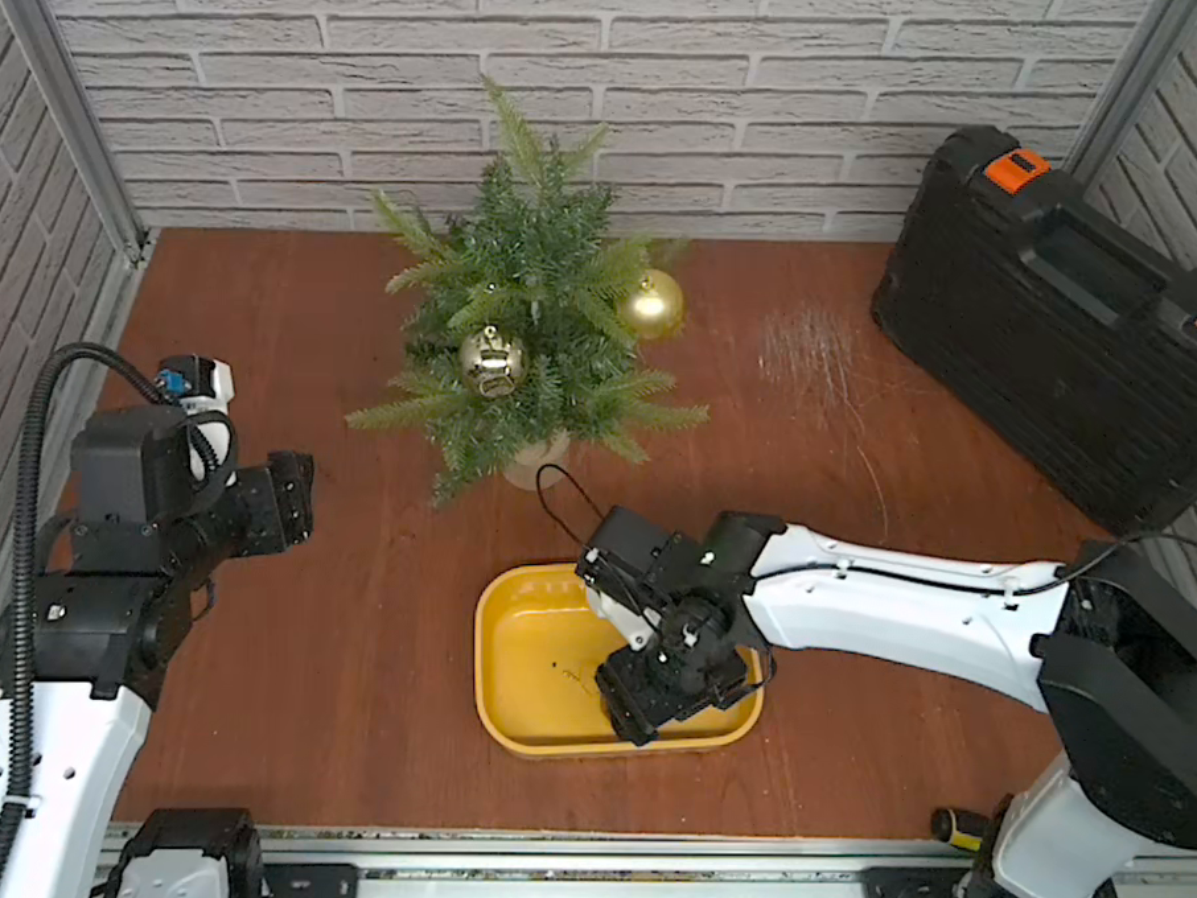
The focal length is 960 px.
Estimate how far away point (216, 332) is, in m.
1.14
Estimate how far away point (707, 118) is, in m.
1.14
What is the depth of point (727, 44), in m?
1.06
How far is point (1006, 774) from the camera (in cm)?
83.8
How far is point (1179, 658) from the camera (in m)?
0.49
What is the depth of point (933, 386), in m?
1.09
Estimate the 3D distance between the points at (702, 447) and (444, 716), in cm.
38.7
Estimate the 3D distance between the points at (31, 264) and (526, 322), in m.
0.58
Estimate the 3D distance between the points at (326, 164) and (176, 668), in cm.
60.5
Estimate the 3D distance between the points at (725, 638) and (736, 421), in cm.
46.3
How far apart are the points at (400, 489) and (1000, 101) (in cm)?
81.8
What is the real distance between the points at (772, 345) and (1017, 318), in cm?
28.4
